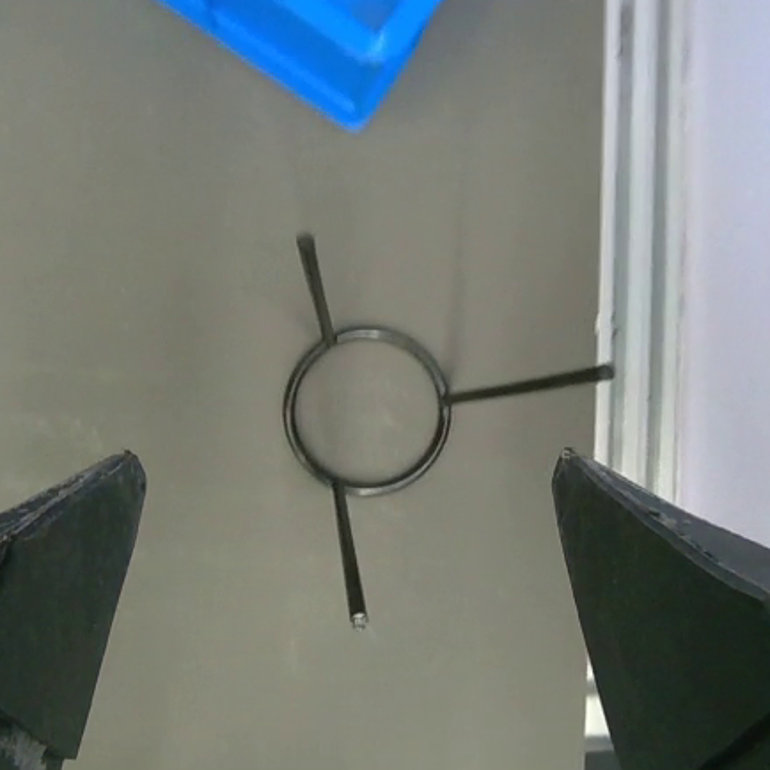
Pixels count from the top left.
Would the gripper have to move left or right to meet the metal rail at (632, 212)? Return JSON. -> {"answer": "right"}
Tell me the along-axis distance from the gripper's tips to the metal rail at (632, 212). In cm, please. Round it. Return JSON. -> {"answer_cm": 23}
